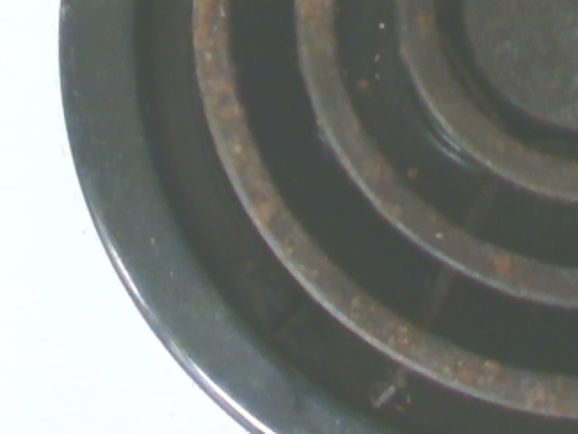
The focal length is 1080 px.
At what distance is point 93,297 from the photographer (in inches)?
9.15

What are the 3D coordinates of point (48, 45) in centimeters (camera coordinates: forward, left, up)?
(23.1, 5.2, 3.7)

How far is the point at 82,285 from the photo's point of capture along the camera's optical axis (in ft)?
0.762

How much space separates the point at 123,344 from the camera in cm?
23.3

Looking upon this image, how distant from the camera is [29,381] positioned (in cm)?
23.3

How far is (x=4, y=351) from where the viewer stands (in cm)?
23.3

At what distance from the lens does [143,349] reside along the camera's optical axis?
0.765 feet

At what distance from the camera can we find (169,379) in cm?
23.3

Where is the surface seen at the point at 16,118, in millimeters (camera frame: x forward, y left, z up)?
(231, 59, 21)

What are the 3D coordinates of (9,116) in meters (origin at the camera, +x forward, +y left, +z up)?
(0.231, 0.060, 0.022)

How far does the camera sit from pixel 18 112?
23.1cm

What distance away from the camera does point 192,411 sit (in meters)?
0.234
